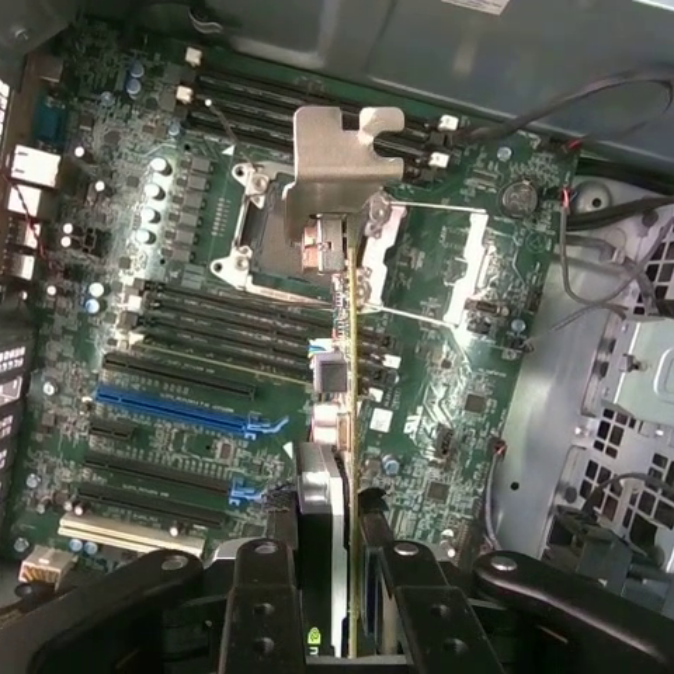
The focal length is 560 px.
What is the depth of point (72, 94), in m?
0.309
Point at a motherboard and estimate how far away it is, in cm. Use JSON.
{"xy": [184, 319], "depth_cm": 32.2}
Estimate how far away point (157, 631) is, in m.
0.096
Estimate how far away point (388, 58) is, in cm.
27.8
